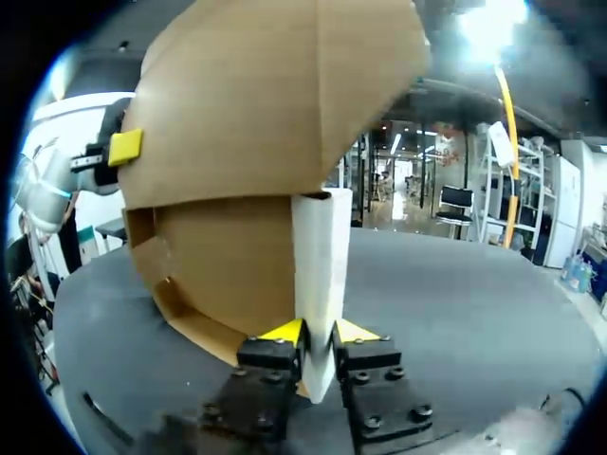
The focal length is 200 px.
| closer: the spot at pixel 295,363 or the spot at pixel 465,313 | the spot at pixel 295,363 |
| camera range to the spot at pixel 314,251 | 3.1 in |
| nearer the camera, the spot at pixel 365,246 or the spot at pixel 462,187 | the spot at pixel 365,246 |
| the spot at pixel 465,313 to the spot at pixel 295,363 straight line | 9.2 in |
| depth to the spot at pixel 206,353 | 5.8 in |
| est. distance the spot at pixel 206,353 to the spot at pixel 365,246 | 14.4 in |
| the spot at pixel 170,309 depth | 6.9 in |
